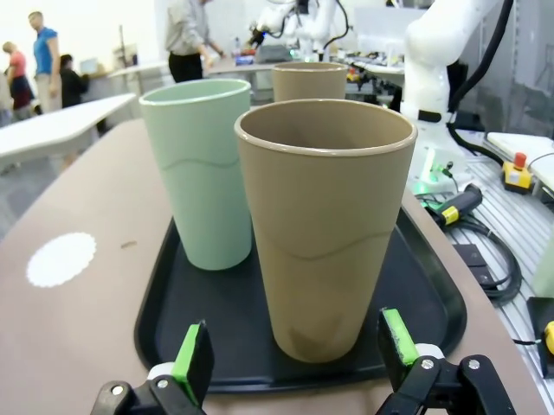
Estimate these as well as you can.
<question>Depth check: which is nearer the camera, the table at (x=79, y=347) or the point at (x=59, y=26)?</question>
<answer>Should be the table at (x=79, y=347).</answer>
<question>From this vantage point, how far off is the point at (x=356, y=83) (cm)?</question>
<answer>I'd estimate 192.5 cm.</answer>
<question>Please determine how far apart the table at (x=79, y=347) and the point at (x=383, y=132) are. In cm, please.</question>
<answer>Approximately 27.7 cm.</answer>
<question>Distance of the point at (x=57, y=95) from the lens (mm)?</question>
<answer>I'd say 2367 mm.</answer>
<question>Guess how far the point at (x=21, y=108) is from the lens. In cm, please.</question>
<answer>It's about 309.1 cm away.</answer>
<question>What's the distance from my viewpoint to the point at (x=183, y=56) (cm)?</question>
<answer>202.0 cm, roughly.</answer>
